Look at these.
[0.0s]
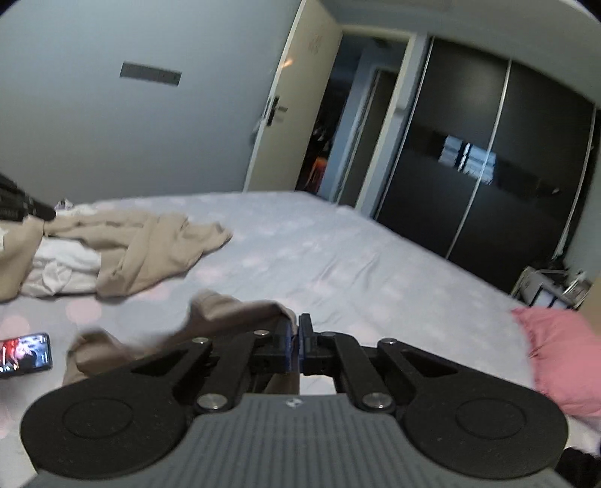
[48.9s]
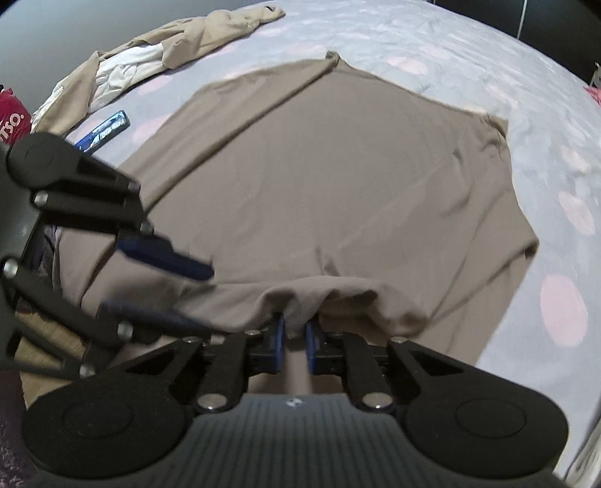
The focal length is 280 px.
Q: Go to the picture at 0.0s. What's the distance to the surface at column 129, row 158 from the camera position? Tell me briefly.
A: 1.47 m, roughly.
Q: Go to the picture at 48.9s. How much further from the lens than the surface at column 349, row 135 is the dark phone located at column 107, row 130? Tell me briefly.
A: The dark phone located at column 107, row 130 sits 0.07 m further back.
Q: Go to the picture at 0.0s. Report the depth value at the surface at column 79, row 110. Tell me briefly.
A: 1.05 m.
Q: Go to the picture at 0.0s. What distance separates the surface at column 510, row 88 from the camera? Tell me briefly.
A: 1.54 m.
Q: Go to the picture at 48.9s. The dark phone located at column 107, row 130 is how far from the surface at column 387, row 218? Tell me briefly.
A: The distance is about 0.42 m.
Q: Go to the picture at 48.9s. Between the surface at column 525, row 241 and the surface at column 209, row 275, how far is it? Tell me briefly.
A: It's about 0.24 m.
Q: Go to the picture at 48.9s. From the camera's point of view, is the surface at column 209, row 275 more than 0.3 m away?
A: no
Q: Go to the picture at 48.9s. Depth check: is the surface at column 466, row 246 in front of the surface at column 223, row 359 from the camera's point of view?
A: no
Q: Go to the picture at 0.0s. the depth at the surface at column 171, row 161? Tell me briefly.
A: 1.71 m from the camera.
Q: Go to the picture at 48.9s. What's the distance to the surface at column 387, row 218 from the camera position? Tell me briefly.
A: Looks like 0.21 m.
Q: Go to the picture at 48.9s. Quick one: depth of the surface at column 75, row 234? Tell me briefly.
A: About 0.23 m from the camera.
